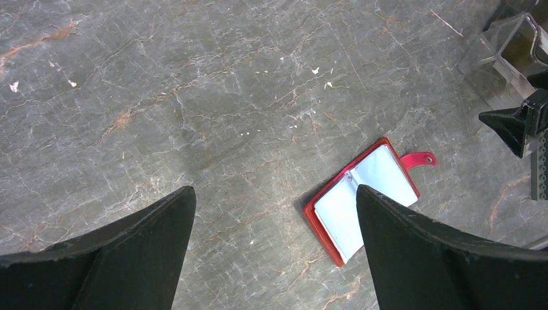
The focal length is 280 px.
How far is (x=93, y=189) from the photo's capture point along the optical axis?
0.942 ft

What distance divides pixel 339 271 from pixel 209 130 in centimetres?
25.3

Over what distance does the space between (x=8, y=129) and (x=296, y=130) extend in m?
0.293

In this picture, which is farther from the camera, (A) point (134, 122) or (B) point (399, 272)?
(A) point (134, 122)

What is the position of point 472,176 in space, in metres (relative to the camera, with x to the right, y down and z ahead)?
(0.308, 0.033, 0.440)

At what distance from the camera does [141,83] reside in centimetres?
29.6

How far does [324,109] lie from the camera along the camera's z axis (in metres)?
0.360

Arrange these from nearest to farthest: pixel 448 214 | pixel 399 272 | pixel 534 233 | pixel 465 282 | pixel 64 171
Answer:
1. pixel 465 282
2. pixel 399 272
3. pixel 64 171
4. pixel 448 214
5. pixel 534 233

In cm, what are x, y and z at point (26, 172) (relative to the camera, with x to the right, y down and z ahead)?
(-24.6, 1.6, 27.0)

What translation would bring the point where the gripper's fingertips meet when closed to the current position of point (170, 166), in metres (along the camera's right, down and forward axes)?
(-0.118, -0.007, 0.159)

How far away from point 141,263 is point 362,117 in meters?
0.339

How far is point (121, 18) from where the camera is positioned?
0.288m

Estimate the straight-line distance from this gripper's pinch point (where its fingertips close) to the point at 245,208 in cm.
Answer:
19.4

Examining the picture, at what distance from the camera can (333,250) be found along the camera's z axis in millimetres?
364

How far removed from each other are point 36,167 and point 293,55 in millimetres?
298

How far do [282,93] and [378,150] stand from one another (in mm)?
149

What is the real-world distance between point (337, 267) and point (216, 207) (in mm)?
182

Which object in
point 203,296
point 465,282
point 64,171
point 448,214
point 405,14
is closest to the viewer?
point 465,282

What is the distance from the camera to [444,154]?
1.380 ft

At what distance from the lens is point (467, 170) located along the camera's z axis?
1.432 ft

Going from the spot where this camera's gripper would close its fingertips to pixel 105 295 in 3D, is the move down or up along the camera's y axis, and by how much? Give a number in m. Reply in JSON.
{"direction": "down", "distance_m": 0.017}

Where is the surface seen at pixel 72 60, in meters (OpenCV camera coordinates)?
(-0.206, -0.096, 0.277)

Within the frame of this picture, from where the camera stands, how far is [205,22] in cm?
31.3

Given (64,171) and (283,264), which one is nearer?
(64,171)

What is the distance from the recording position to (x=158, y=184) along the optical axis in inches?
12.02

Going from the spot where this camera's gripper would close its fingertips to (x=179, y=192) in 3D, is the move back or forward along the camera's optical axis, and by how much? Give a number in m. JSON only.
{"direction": "back", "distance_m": 0.019}

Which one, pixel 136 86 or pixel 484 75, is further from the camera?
pixel 484 75
